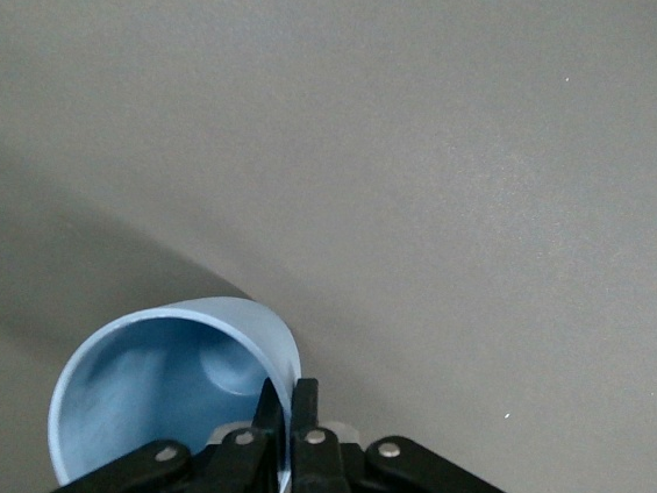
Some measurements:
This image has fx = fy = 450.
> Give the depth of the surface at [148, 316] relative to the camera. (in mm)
Somewhere near 137mm.
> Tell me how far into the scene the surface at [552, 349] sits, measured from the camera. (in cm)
Its depth is about 29.0cm.
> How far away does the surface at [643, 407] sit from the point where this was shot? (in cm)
That's 30.8cm.
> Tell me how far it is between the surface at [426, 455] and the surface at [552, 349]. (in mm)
Estimated: 218mm.
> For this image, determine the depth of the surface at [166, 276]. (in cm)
About 23.3cm from the camera.
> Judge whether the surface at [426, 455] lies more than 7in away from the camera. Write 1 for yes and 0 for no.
0
